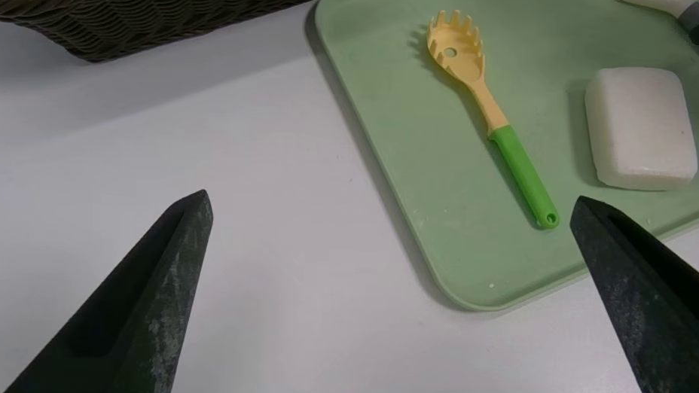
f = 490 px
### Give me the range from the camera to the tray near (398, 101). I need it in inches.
13.9 in

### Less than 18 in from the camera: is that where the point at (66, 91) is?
yes

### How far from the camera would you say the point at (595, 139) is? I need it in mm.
333 mm

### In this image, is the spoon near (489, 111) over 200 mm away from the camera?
yes

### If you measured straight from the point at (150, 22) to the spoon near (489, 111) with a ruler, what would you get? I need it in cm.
23.7 cm

